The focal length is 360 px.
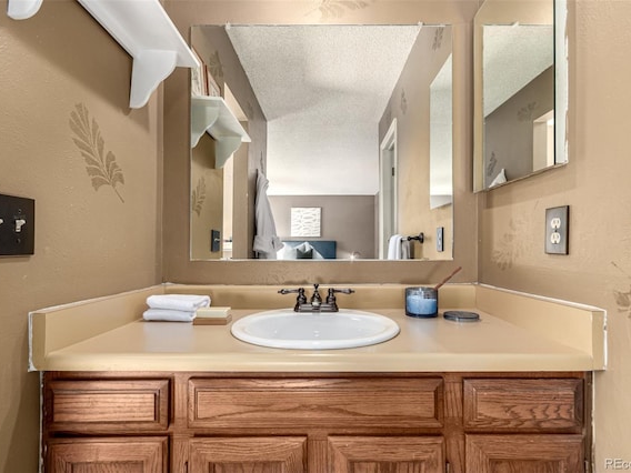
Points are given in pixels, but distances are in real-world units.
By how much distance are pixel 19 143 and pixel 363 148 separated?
41.4 inches

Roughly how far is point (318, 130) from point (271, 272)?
23.0 inches

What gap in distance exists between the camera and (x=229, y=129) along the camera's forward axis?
1.40 meters

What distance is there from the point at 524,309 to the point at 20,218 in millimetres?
1269

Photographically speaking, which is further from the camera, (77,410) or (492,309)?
(492,309)

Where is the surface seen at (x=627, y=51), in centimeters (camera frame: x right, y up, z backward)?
(65, 38, -73)

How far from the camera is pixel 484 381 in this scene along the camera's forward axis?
797 mm

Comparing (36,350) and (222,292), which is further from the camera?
(222,292)

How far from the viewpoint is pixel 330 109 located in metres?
1.39

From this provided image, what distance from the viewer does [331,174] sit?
141 centimetres

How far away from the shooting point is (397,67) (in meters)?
1.40

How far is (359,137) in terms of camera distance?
1.40 metres

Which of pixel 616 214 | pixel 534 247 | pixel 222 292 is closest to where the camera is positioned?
pixel 616 214

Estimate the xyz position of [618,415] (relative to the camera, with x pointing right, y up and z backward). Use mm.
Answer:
(637, -377, -739)

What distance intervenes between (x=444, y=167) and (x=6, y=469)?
150cm

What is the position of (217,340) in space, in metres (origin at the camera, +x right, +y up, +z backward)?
(-0.25, -0.26, -0.91)

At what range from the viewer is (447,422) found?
80cm

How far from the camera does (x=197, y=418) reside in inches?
31.5

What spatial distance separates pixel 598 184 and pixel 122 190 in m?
1.28

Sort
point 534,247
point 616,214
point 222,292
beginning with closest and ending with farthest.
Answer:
point 616,214
point 534,247
point 222,292

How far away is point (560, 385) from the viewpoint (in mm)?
789

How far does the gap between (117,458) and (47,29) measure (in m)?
0.98

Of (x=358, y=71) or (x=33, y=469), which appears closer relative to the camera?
(x=33, y=469)
